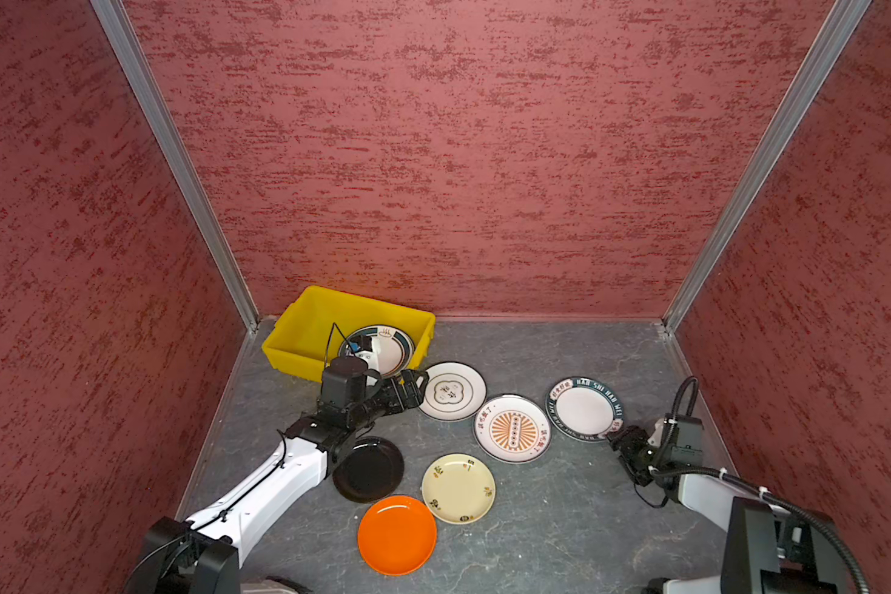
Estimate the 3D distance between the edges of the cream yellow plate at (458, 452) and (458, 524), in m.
0.15
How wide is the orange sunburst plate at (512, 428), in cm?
17.9
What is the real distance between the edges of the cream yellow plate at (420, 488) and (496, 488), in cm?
15.8
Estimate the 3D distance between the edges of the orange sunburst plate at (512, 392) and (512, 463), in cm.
18.2
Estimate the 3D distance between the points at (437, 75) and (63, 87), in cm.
58.6
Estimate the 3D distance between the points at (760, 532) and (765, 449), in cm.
57.1
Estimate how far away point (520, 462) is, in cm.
95.7
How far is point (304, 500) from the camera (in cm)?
90.6
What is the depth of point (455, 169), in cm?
94.1
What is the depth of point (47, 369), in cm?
62.4
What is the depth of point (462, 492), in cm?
90.8
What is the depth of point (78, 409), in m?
0.68
